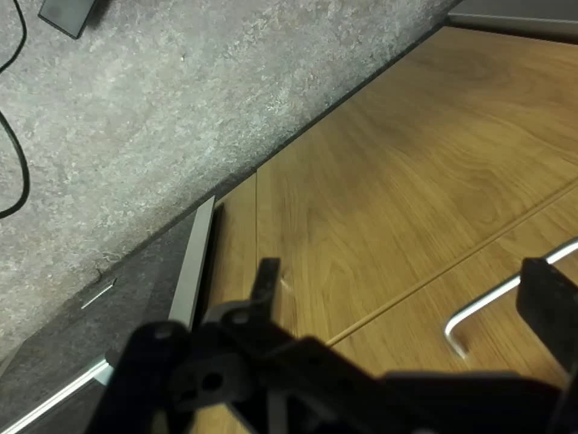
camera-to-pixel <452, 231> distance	0.38 meters
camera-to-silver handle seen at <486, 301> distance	0.27 meters
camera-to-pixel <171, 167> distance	1.03 meters
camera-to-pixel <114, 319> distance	0.71 meters
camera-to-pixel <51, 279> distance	1.12 meters
